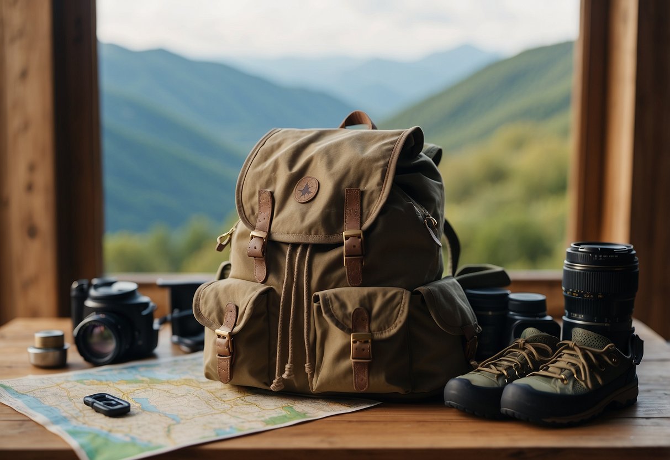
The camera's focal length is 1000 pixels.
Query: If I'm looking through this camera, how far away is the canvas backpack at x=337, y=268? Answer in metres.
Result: roughly 1.38 m
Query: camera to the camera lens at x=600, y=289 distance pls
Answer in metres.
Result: roughly 1.38 m
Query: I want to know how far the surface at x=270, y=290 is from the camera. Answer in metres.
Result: roughly 1.39 m
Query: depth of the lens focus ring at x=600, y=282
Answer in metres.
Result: roughly 1.38 m
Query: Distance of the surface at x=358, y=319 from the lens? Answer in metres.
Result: roughly 1.34 m
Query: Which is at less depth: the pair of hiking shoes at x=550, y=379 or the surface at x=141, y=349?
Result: the pair of hiking shoes at x=550, y=379
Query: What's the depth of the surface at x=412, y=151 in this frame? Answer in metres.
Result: roughly 1.42 m
